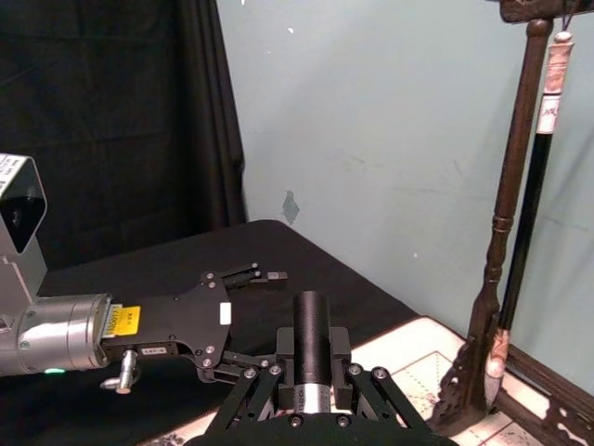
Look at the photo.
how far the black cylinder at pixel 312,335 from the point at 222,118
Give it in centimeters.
80.7

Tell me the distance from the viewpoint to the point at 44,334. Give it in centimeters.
25.3

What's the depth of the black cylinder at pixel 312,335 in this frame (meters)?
0.157

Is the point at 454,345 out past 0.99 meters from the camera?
No.

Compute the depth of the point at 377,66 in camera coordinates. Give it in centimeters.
45.6

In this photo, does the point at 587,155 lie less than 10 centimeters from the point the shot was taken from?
No.

